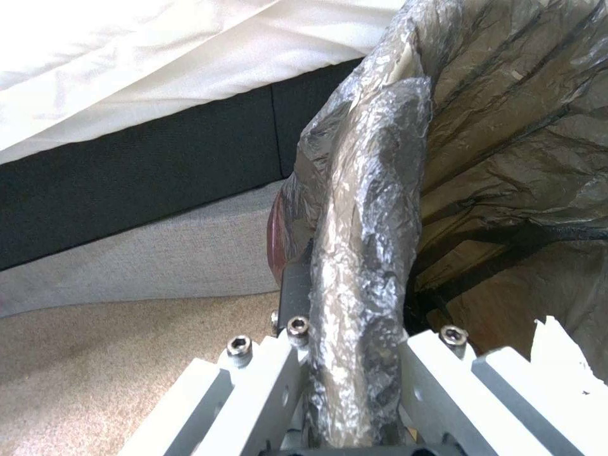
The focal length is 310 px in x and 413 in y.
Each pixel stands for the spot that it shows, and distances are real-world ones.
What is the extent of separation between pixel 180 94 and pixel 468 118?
0.298 meters

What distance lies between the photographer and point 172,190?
45.3 centimetres

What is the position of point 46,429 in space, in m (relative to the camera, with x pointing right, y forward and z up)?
(-0.391, 0.464, -0.225)

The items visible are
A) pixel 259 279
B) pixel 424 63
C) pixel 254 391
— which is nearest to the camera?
pixel 254 391

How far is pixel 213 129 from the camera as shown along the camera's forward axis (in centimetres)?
41.2

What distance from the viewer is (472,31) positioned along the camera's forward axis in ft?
0.476

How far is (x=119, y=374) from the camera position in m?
0.506

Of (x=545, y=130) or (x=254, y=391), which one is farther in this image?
(x=545, y=130)

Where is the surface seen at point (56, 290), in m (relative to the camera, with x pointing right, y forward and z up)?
(-0.435, 0.535, -0.076)

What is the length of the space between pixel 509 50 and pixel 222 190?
1.286 ft

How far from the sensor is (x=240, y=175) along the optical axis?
1.522ft

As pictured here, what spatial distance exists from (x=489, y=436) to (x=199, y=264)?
1.702 ft

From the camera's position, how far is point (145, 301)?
0.578m

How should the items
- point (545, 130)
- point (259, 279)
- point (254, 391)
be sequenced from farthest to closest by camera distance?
point (259, 279) → point (545, 130) → point (254, 391)

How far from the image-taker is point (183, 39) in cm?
29.9

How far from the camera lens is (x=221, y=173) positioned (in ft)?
1.493

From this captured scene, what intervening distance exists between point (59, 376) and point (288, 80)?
520 millimetres

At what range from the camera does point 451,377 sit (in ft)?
0.252

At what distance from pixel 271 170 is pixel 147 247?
8.88 inches

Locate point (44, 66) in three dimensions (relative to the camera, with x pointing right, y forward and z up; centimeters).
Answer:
(-24.0, 28.0, 11.6)

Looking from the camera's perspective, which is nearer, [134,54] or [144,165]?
[134,54]

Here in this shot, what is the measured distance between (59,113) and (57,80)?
30 mm
